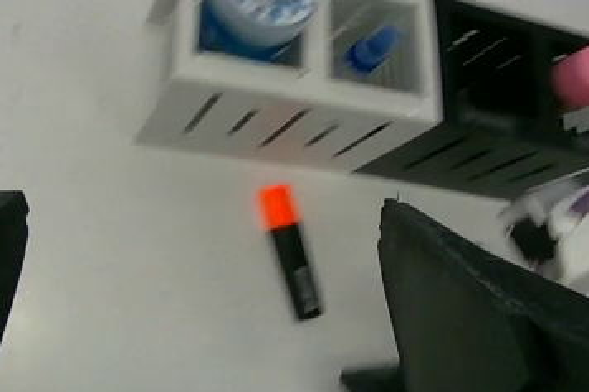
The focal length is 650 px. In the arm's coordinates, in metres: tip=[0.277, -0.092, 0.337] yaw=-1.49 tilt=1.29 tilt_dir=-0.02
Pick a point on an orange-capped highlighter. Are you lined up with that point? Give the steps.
Orange-capped highlighter: pixel (290, 253)
Where the gripper would land, going straight down: (53, 336)
Offset right in the image ≈ 0.170 m
Offset up in the image ≈ 0.067 m
Image right, in the arm's axes = (cos(yaw), sin(yaw)) = (cos(-1.49), sin(-1.49)) = (0.081, -0.997)
Image up, in the arm's axes = (-sin(yaw), cos(yaw)) = (0.997, 0.081)
Move = offset right × image right + offset up × image up = 0.170 × (0.081, -0.997) + 0.067 × (0.997, 0.081) = (0.081, -0.164) m
Goal = tip + move = (0.277, -0.092) + (0.081, -0.164) = (0.358, -0.256) m
Distance to move = √(0.081² + (-0.164)²) = 0.183 m
Lined up (within 0.02 m)? 0.183 ≥ 0.02, so no
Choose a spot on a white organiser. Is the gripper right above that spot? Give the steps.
White organiser: pixel (275, 124)
Where the gripper would land, going straight down: (53, 336)
Offset right in the image ≈ 0.129 m
Offset up in the image ≈ 0.141 m
Image right, in the arm's axes = (cos(yaw), sin(yaw)) = (cos(-1.49), sin(-1.49)) = (0.081, -0.997)
Image up, in the arm's axes = (-sin(yaw), cos(yaw)) = (0.997, 0.081)
Move = offset right × image right + offset up × image up = 0.129 × (0.081, -0.997) + 0.141 × (0.997, 0.081) = (0.151, -0.117) m
Goal = tip + move = (0.277, -0.092) + (0.151, -0.117) = (0.428, -0.209) m
Distance to move = √(0.151² + (-0.117)²) = 0.191 m
Lined up (within 0.02 m)? 0.191 ≥ 0.02, so no
